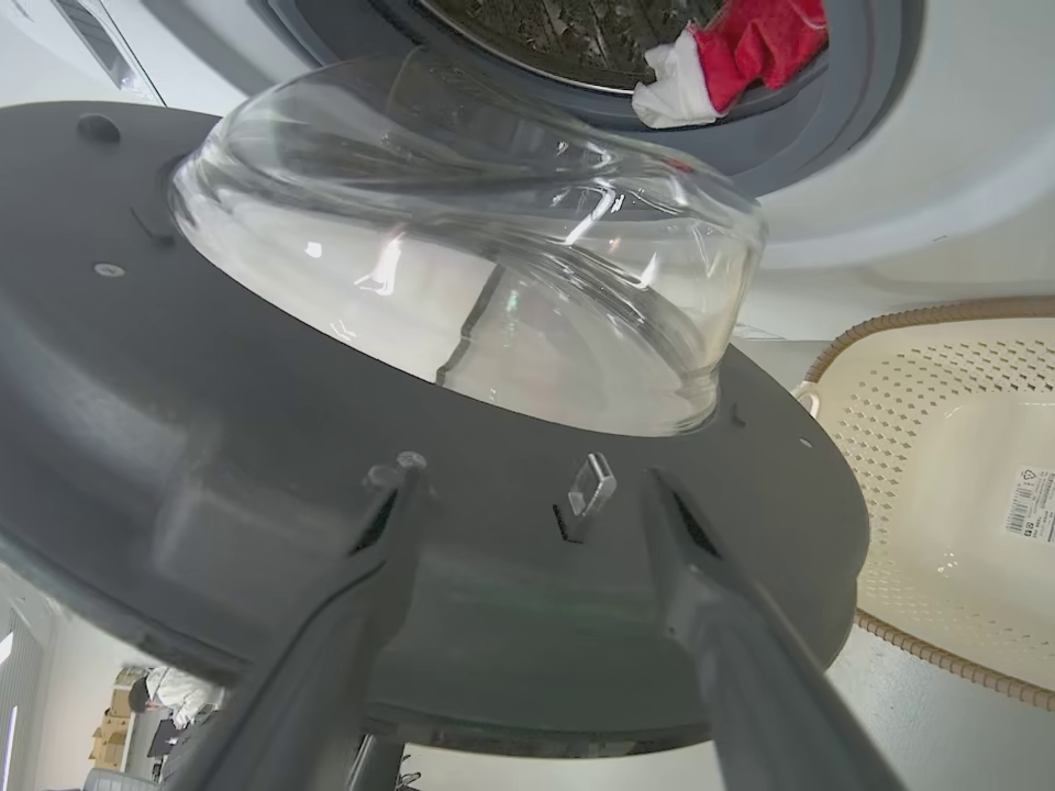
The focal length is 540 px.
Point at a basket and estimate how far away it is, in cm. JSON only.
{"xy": [1018, 413], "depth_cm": 42.1}
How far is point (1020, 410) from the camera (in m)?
0.419
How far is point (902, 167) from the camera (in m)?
0.264
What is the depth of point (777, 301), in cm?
51.1
